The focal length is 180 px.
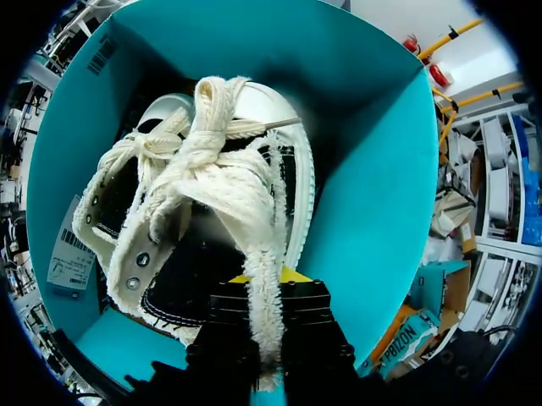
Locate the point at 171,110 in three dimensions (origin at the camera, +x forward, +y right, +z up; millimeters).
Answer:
(135, -96, 87)

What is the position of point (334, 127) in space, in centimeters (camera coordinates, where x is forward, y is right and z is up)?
(19.7, 7.7, 9.1)

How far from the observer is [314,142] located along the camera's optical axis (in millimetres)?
202

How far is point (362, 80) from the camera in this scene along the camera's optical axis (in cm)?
12.1

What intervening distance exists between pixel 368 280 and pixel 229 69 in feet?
0.769

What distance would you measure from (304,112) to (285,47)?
0.309 feet

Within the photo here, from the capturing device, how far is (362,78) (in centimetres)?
11.7

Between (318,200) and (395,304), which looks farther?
(318,200)

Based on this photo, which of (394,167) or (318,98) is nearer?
(394,167)

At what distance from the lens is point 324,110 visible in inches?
7.57

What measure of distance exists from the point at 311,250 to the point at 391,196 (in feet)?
0.310

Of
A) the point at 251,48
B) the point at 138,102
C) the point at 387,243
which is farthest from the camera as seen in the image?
the point at 138,102

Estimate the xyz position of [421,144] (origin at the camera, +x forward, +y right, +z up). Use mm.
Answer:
(78, 92, 35)

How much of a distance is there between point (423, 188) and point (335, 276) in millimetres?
89

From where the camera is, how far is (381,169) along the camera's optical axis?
0.110 meters

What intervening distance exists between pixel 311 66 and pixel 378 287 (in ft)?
0.601

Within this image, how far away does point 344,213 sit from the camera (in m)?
0.138

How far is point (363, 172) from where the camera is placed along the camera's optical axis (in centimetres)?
12.9

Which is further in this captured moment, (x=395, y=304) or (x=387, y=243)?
(x=387, y=243)

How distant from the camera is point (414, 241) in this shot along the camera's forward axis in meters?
0.072

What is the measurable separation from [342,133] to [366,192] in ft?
0.313

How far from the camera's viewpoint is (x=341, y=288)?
0.366 feet

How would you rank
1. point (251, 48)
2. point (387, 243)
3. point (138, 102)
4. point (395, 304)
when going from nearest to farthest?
point (395, 304), point (387, 243), point (251, 48), point (138, 102)
